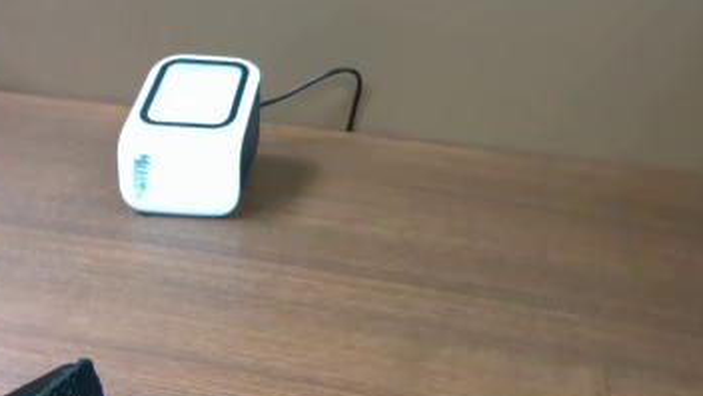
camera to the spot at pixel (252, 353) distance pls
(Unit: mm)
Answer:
~374 mm
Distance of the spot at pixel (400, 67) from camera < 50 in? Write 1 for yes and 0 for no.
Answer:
1
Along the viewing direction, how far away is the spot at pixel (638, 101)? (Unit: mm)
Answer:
~570 mm
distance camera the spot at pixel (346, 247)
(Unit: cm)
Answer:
~46.9 cm
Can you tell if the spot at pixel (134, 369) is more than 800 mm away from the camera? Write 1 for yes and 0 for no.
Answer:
0
